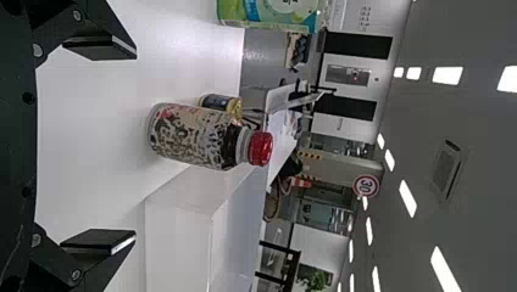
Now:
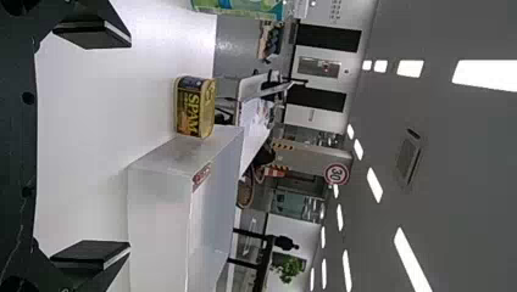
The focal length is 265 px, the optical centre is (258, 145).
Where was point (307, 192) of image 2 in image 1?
[335, 203]
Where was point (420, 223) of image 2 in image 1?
[460, 243]
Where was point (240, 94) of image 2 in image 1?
[268, 105]
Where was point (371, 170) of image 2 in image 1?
[404, 183]
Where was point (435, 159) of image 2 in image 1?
[478, 174]
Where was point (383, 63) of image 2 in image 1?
[416, 70]
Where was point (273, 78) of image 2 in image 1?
[301, 88]
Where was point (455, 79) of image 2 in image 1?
[501, 86]
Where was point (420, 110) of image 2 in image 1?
[459, 119]
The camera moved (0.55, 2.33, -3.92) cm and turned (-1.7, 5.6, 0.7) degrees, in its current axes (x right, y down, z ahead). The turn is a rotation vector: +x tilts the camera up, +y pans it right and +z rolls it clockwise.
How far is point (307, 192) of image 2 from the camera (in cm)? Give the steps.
In image 1: (335, 203)
Lens distortion: small
Without the rotation = (335, 203) rotated by (1.7, -5.6, -0.7) degrees = (308, 193)
Parallax in x = 308 − 307 = 1 px, too small to triangulate
Depth ≈ 1041.8 cm
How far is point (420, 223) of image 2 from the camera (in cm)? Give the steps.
In image 1: (460, 243)
Lens distortion: small
Without the rotation = (460, 243) rotated by (1.7, -5.6, -0.7) degrees = (421, 226)
Parallax in y = 226 − 223 = 3 px, too small to triangulate
Depth ≈ 352.8 cm
